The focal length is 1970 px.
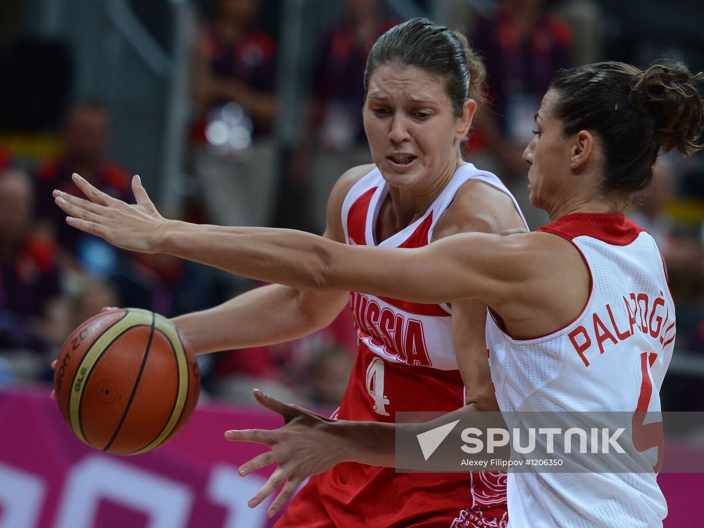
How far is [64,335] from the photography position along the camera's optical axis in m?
12.4

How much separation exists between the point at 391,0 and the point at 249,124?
2343 millimetres

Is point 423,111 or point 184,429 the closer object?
point 423,111

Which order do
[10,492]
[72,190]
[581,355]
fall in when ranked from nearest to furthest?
1. [581,355]
2. [10,492]
3. [72,190]

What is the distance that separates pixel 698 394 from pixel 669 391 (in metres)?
0.20

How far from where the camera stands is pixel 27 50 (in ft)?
49.6

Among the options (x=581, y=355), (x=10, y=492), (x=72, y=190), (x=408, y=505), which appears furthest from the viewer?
(x=72, y=190)

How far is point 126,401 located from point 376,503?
2.89 feet

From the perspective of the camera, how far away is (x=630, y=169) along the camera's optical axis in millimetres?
5198

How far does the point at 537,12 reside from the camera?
627 inches

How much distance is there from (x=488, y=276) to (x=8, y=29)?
43.5 ft

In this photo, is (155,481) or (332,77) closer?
(155,481)

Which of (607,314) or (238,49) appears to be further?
(238,49)

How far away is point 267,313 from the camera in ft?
22.9

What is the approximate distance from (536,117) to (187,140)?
10396mm

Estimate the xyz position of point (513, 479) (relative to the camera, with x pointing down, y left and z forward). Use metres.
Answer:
(0.59, -0.44, 5.38)

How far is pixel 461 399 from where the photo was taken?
6.07 metres

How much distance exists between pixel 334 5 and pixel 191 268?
4.23 m

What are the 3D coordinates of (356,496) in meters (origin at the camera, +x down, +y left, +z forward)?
(0.73, -0.01, 6.19)

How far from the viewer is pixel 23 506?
983 cm

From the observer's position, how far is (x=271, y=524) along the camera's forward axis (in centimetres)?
974

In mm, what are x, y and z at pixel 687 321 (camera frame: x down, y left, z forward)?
(407, -2376, 13967)

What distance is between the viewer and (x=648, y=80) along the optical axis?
5076mm
